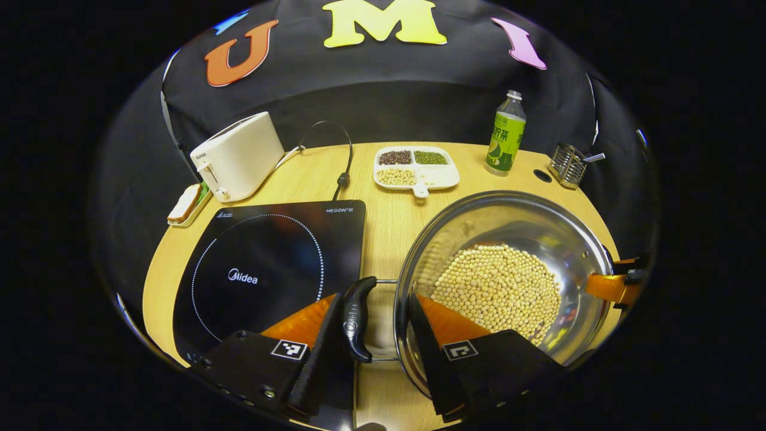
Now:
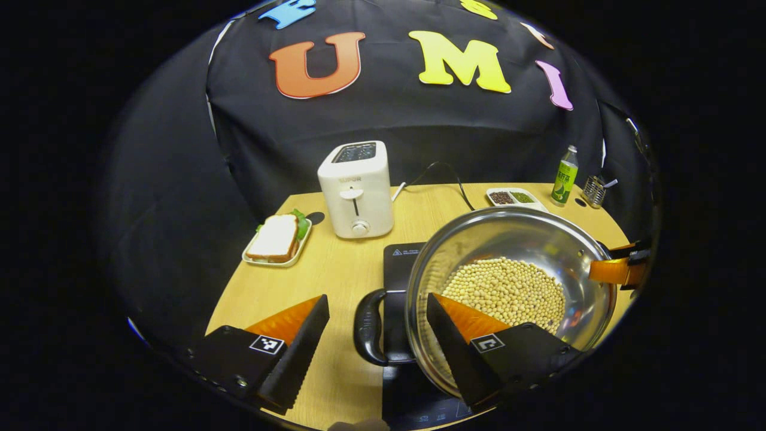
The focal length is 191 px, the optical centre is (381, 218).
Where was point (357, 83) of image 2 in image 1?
[265, 63]
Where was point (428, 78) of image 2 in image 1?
[334, 41]
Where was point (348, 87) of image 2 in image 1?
[257, 68]
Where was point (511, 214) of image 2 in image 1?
moved
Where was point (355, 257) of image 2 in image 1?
hidden
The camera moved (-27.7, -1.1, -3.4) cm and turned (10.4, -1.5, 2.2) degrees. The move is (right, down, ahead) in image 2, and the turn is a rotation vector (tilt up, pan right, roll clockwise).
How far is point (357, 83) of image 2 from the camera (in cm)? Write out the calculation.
Same point in image 1: (265, 63)
Lens distortion: too large to triangulate
Depth by eye: about 41.1 cm
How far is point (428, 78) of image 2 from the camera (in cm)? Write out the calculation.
Same point in image 1: (334, 41)
Lens distortion: too large to triangulate
Depth by eye: about 40.2 cm
